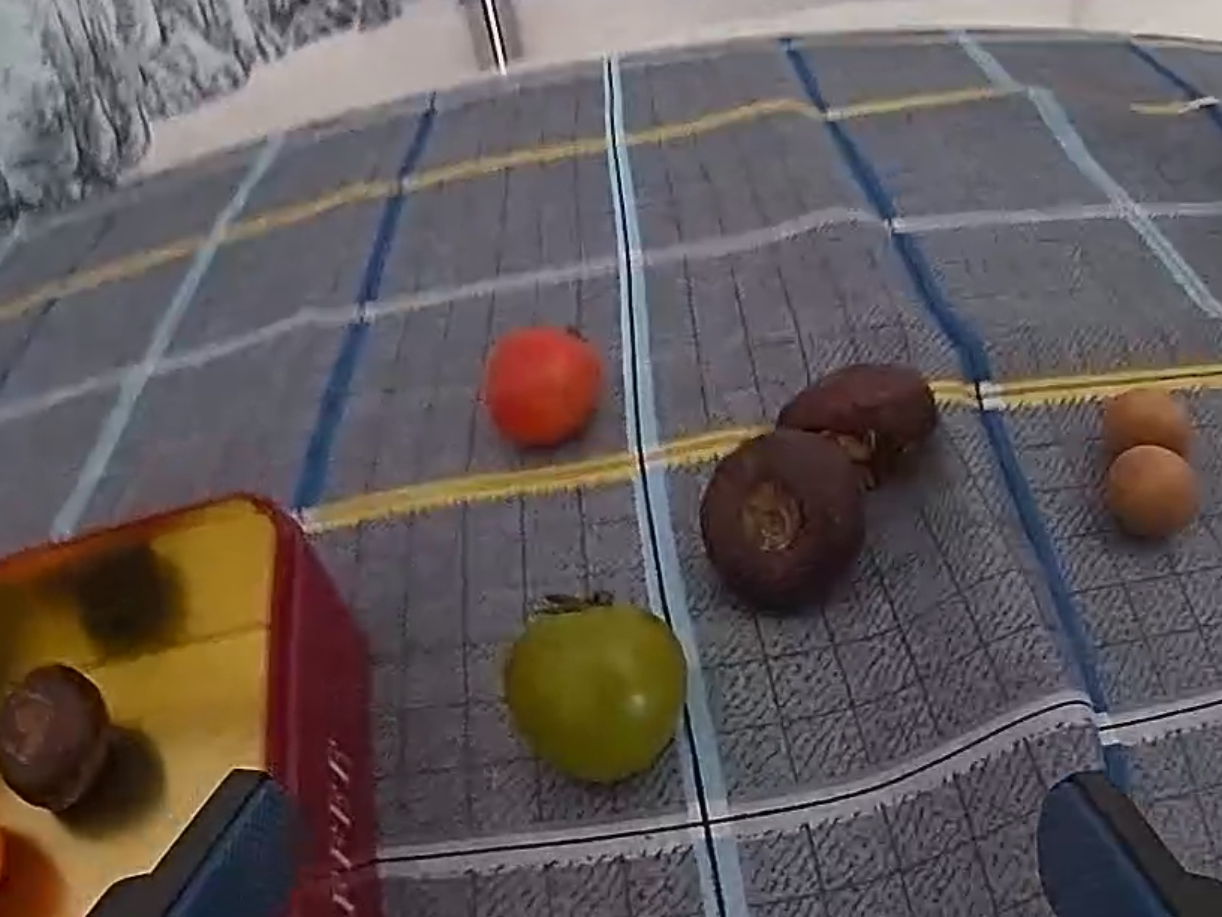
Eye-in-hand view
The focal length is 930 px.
If the left half of the photo were blacked out, could you still see the dark brown round fruit at (50, 737)?
A. yes B. no
B
If this camera image were flipped horizontally twice, which side of the red-orange round fruit at (542, 388) would the dark brown round fruit at (50, 737) be on: left or right?
A. right B. left
B
